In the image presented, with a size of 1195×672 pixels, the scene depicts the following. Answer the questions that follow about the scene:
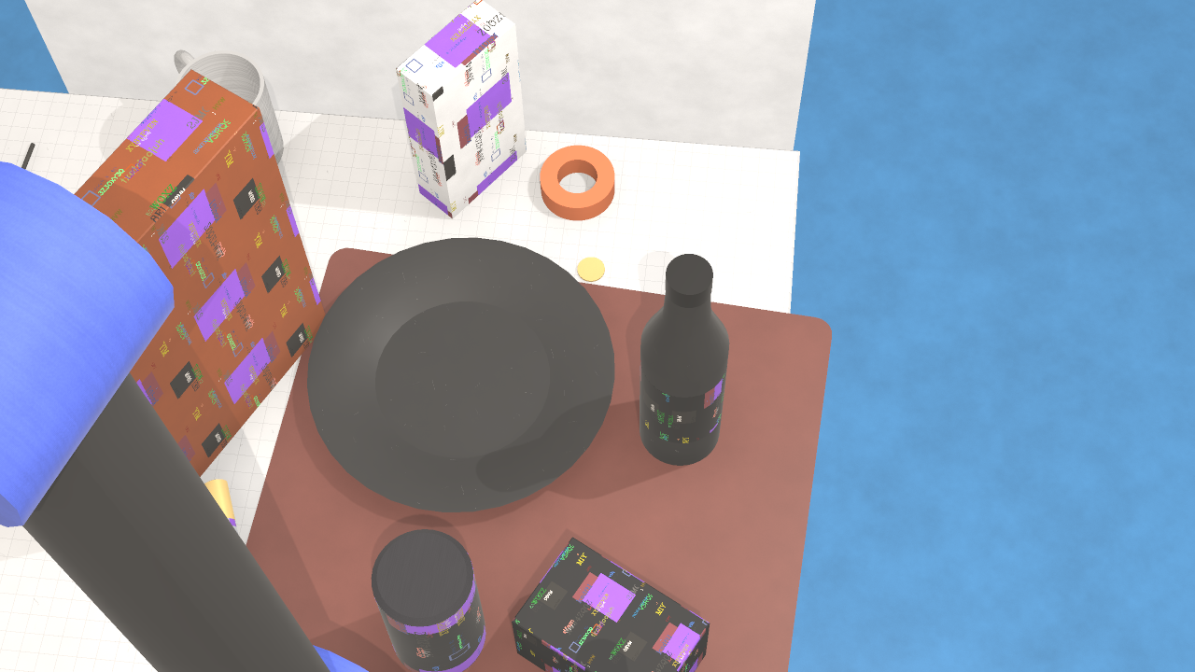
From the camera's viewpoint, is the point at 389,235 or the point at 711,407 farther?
the point at 389,235

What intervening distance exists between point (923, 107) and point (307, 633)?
138.8 cm

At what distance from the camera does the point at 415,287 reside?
134.9 cm

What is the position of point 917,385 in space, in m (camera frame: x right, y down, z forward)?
(0.395, 0.061, 2.152)

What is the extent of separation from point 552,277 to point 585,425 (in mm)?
128

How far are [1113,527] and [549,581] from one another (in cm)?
109.8

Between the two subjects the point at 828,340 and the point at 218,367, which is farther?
the point at 828,340

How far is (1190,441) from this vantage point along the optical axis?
2110 mm

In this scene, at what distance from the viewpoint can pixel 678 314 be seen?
1115 mm

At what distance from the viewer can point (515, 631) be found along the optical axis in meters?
1.17

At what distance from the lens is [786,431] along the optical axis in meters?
1.30

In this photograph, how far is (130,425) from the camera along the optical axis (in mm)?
681

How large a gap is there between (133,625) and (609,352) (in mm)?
577

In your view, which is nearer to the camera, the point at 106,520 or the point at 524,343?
the point at 106,520

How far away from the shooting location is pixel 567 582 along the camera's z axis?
1.17 m

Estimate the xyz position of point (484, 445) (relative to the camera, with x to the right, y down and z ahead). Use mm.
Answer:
(-84, 81, 1292)

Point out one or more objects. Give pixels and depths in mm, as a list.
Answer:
- bottle [683,367]: 1155 mm
- box [605,621]: 1158 mm

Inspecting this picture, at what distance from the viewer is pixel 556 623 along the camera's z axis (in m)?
1.16
